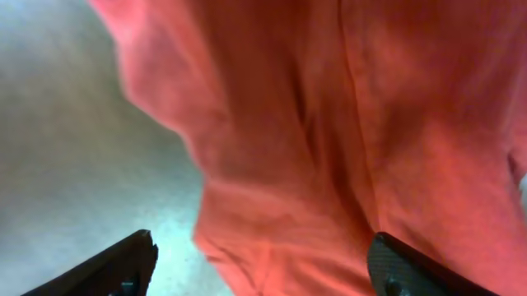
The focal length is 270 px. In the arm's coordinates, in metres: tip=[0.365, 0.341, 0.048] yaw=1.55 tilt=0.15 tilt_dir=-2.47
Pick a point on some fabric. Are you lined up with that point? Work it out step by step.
Fabric: pixel (341, 104)
Going straight down, the gripper lands at: (270, 186)
Offset right in the picture: about 0.033 m
Offset up in the picture: about 0.044 m
Picture right, in the arm's axes = (cos(yaw), sin(yaw)) = (cos(1.55), sin(1.55)) = (0.021, 1.000)
Picture up, in the arm's axes = (-sin(yaw), cos(yaw)) = (-1.000, 0.021)
Move = offset right * picture right + offset up * picture up = 0.033 * (0.021, 1.000) + 0.044 * (-1.000, 0.021) = (-0.043, 0.034) m
Goal = tip + move = (0.365, 0.341) + (-0.043, 0.034) = (0.322, 0.375) m
Distance to move = sqrt((-0.043)^2 + 0.034^2) = 0.055 m
Lined up (within 0.02 m)? 0.055 >= 0.02, so no
